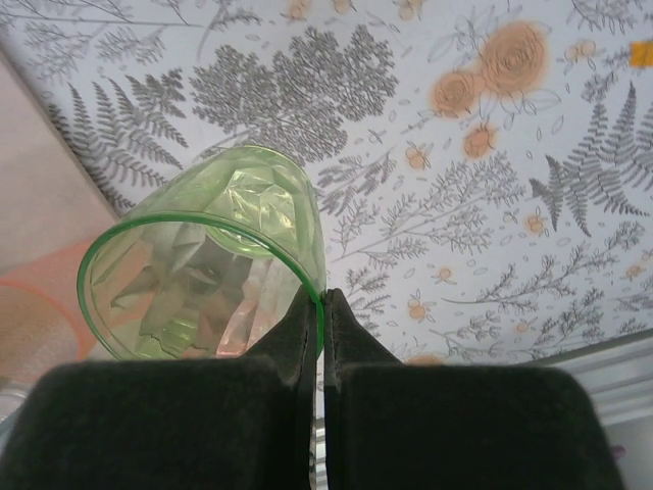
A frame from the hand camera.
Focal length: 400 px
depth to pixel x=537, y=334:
35.2 centimetres.
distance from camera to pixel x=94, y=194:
31.3 centimetres.
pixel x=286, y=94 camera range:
28.2 centimetres.
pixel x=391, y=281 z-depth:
33.7 centimetres.
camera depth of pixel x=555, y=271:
32.7 centimetres.
